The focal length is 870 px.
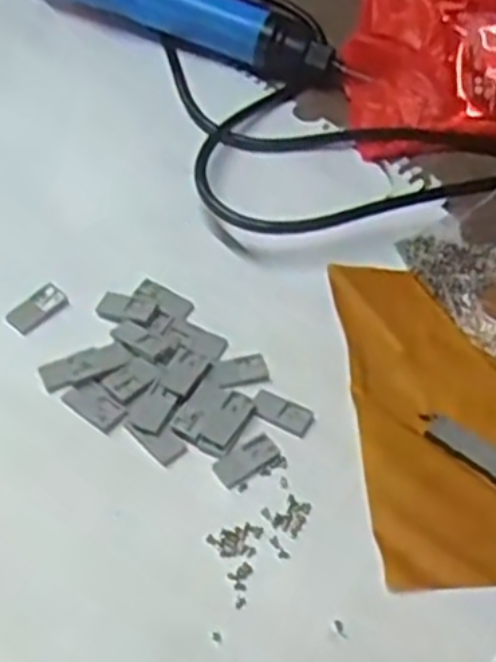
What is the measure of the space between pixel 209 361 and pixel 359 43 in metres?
0.254

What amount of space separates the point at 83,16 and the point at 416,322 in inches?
12.83

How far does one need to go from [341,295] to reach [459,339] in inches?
2.49

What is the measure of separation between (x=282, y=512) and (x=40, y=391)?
12.5 cm

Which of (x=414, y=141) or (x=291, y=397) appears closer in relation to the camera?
(x=291, y=397)

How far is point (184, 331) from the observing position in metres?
0.419

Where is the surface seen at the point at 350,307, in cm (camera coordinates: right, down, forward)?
(5.2, -1.2, 43.6)

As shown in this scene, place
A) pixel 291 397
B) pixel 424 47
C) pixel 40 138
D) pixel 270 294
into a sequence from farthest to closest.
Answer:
pixel 424 47 > pixel 40 138 > pixel 270 294 > pixel 291 397

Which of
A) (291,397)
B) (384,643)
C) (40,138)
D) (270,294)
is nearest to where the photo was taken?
(384,643)

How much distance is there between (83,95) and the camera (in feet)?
1.809

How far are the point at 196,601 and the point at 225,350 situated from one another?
125 millimetres

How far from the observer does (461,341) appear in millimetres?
427

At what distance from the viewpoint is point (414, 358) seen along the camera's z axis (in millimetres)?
421

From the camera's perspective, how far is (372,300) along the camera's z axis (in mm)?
445

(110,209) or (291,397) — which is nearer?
(291,397)

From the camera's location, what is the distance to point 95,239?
464 mm

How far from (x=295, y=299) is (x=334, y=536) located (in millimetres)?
137

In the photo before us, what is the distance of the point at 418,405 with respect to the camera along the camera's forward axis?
15.76 inches

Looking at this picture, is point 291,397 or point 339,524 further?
point 291,397

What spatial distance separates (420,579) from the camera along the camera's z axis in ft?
1.100

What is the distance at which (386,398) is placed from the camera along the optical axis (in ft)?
1.316

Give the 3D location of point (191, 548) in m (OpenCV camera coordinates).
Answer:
(-0.023, 0.087, 0.349)

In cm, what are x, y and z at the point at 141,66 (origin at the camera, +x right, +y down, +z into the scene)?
(-6.9, -17.3, 57.7)
